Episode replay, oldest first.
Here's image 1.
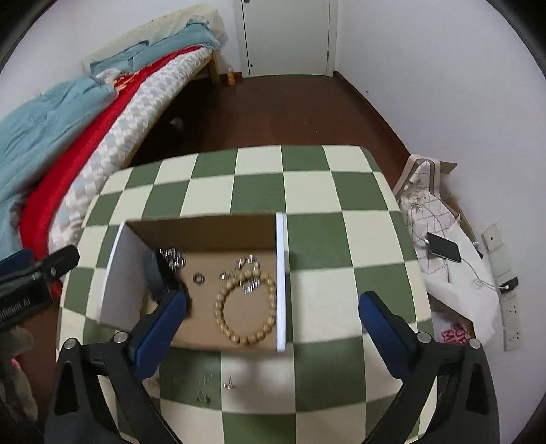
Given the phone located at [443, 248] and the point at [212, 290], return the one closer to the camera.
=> point at [212, 290]
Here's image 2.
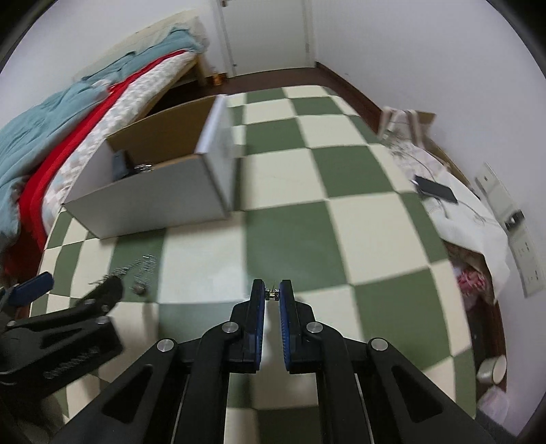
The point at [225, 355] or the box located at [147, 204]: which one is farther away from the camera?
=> box located at [147, 204]
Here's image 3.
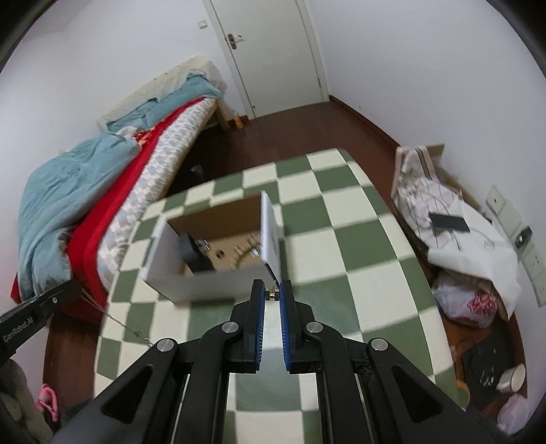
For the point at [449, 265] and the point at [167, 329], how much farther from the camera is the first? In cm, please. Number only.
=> 13.8
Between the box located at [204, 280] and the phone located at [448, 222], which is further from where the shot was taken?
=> phone
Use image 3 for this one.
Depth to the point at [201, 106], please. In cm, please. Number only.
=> 128.1
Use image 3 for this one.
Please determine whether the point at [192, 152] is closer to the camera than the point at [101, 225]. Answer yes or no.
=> No.
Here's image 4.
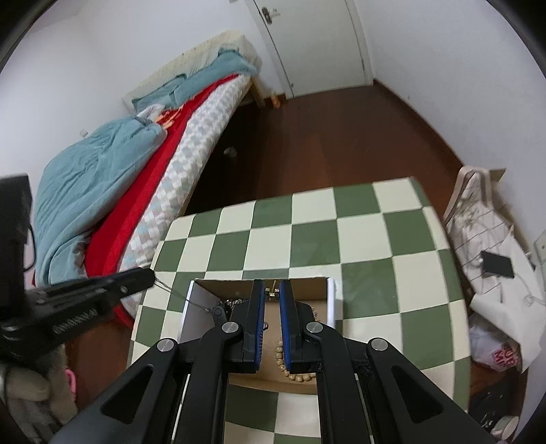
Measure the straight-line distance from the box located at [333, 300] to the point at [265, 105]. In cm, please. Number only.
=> 214.1
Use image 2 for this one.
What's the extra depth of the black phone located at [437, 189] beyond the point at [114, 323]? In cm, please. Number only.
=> 31.1
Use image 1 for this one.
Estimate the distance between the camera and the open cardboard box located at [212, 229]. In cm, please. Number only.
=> 20.3
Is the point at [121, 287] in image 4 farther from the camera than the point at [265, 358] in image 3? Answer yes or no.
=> No.
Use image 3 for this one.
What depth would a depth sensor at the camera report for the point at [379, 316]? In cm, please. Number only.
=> 19.9
